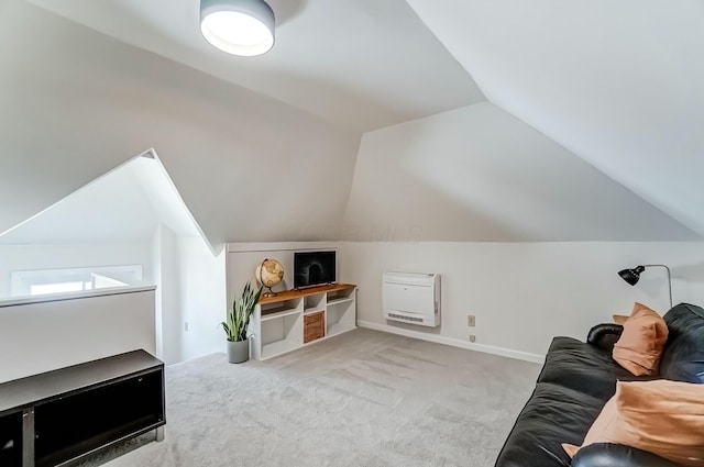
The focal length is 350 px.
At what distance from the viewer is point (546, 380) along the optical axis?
2.22m

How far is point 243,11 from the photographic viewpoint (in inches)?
59.7

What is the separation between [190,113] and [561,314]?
3.89 metres

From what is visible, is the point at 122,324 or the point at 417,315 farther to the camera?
the point at 417,315

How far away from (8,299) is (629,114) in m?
3.07

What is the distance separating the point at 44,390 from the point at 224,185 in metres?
1.95

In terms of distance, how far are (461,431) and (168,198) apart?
3489mm

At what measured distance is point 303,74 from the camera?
7.75 ft

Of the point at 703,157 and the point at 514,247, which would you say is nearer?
the point at 703,157

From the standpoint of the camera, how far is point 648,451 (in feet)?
3.45

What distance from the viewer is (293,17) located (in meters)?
1.73

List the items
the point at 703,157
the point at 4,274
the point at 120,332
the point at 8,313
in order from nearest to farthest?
the point at 703,157 < the point at 8,313 < the point at 120,332 < the point at 4,274

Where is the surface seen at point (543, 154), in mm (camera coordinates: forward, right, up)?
(2871, 1563, 645)

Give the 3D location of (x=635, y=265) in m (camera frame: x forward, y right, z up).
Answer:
(3.28, 2.64, -0.30)

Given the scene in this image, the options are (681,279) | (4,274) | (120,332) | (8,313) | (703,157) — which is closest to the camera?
(703,157)

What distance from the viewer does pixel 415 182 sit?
12.5 feet

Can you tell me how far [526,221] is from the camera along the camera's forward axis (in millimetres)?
3568

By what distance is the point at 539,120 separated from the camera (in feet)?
7.30

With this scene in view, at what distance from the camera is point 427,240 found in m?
4.47

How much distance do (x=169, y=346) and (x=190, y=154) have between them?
10.1 feet

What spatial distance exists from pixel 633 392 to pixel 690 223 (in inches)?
91.5

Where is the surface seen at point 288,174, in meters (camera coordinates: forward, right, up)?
(3.61, -0.65, 0.61)

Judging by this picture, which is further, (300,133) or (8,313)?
(300,133)
